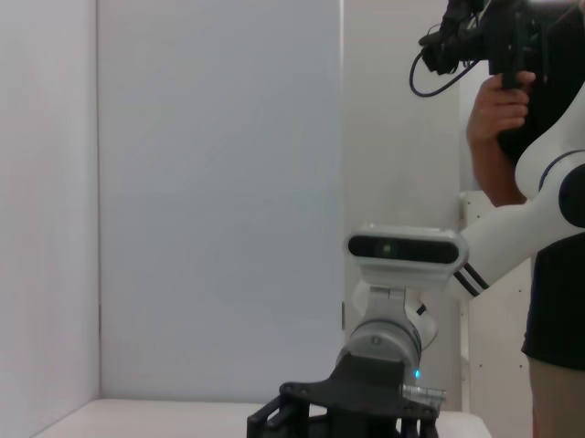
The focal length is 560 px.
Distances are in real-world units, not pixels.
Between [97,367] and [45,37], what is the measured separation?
48.6cm

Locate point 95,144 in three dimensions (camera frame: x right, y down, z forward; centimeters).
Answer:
(-29.4, -11.9, 86.5)

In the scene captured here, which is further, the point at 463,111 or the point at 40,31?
the point at 463,111

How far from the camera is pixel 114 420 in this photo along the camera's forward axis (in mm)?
789

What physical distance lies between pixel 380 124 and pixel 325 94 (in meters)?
0.688

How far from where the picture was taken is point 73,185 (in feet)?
2.653

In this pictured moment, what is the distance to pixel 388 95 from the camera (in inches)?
58.29

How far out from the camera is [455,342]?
150.9cm

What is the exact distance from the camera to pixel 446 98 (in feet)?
4.916

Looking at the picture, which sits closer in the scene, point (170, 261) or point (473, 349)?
point (170, 261)

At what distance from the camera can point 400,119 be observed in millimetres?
1483

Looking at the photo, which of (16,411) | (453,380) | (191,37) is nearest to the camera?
(16,411)

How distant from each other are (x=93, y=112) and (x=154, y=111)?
0.092m

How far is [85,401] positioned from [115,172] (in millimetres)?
349

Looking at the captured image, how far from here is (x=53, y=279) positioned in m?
0.759

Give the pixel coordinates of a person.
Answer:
(500, 172)

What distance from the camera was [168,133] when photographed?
856 millimetres

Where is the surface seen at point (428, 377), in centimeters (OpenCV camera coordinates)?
(37.5, 41.3, 148.1)
